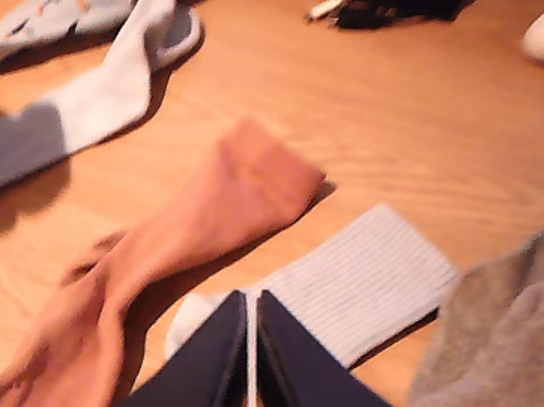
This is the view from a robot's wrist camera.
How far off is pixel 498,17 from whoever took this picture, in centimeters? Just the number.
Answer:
51.2
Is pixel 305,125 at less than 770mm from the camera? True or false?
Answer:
True.
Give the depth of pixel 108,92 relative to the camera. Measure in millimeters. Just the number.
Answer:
472
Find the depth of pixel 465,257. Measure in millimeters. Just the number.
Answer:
381
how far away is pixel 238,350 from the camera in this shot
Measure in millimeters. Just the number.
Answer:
106
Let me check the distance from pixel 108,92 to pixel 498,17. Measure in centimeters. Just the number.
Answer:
29.3
